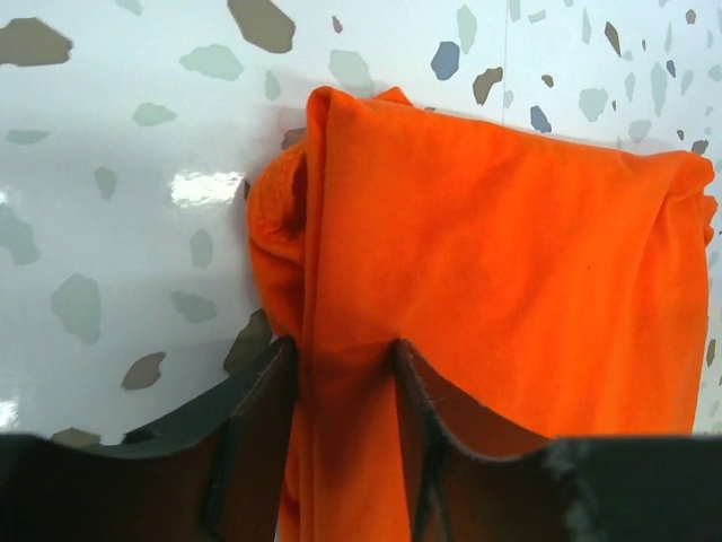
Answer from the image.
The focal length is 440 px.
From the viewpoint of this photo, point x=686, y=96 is 9.8 inches away.
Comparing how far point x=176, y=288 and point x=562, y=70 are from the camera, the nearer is point x=176, y=288.
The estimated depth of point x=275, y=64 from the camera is 5.4 inches.
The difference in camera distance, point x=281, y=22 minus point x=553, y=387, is -2.0 inches.
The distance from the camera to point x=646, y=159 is 8.1 inches.
